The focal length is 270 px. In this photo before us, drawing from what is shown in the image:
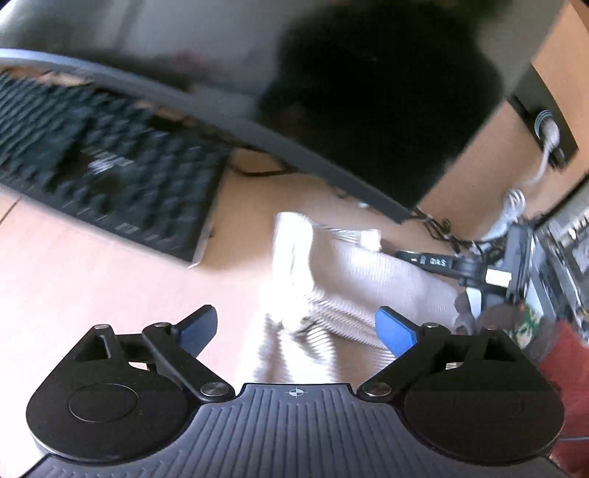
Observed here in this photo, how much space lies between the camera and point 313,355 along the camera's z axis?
0.743 ft

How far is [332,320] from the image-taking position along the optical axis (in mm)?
241

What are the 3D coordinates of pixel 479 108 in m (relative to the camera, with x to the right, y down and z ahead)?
(0.158, -0.115, 0.179)

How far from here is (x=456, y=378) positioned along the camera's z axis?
0.059 metres

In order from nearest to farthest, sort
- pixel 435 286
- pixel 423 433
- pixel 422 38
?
pixel 423 433 < pixel 422 38 < pixel 435 286

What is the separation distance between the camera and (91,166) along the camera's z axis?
184 millimetres

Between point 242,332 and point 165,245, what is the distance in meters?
0.096

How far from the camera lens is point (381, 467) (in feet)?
0.120

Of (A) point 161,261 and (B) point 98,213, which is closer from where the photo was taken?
(B) point 98,213

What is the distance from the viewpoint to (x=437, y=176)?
9.05 inches

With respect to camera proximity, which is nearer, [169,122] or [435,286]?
[169,122]

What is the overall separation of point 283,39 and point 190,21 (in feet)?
0.250

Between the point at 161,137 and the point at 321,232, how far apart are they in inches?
7.35

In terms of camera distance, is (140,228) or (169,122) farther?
(169,122)

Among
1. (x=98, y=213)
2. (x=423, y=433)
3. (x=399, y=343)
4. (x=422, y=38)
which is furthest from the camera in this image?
(x=98, y=213)

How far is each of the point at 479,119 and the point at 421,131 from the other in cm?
6.0

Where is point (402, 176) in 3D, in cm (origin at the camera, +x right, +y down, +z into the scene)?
(9.6, -5.9, 23.3)

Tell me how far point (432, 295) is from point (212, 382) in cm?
31.3

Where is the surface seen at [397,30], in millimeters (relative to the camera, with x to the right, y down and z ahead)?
(74, -156, 149)

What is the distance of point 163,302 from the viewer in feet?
0.652

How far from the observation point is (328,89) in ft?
0.618

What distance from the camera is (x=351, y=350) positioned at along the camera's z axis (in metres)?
0.251

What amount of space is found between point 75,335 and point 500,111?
1.991 feet
